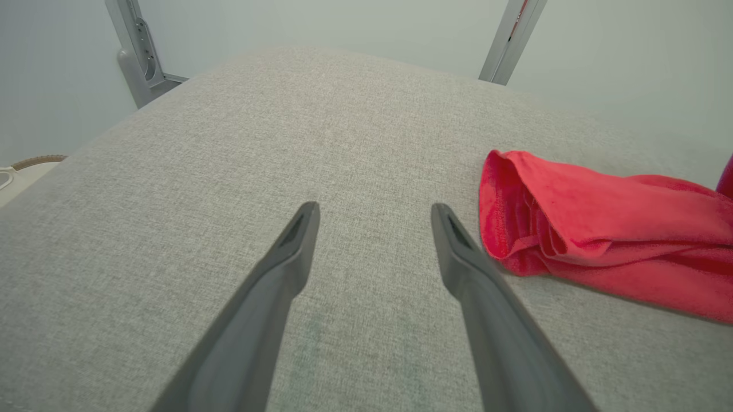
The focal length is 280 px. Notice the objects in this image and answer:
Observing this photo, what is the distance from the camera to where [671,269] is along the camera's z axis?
15.8 centimetres

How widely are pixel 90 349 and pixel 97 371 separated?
1.2 cm

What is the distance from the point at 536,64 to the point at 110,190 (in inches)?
31.66

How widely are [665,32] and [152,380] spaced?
942mm

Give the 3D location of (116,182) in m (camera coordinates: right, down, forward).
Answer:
(-0.174, -0.009, 0.187)

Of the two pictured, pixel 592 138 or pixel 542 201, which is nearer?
pixel 542 201

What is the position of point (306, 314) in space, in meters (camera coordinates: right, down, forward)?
(-0.032, 0.062, 0.145)

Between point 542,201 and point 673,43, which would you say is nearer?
point 542,201

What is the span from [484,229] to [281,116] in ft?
0.66

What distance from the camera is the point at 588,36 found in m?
0.58

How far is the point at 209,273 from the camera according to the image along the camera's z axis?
152mm

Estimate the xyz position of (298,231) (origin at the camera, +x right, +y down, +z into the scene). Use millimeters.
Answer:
(-21, 11, 87)

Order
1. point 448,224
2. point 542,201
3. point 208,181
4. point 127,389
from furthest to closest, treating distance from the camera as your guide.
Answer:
point 208,181, point 542,201, point 127,389, point 448,224

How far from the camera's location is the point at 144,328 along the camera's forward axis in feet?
0.43

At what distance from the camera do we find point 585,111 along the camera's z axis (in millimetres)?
361

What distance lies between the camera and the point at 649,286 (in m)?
0.16

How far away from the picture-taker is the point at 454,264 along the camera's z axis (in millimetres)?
80

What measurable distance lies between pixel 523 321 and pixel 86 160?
295 mm

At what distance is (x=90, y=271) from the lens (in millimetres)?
145

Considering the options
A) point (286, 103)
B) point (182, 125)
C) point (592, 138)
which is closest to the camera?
point (182, 125)

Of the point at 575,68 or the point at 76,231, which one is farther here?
the point at 575,68

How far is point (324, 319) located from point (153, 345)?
0.271 ft

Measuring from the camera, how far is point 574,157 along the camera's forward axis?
266 millimetres
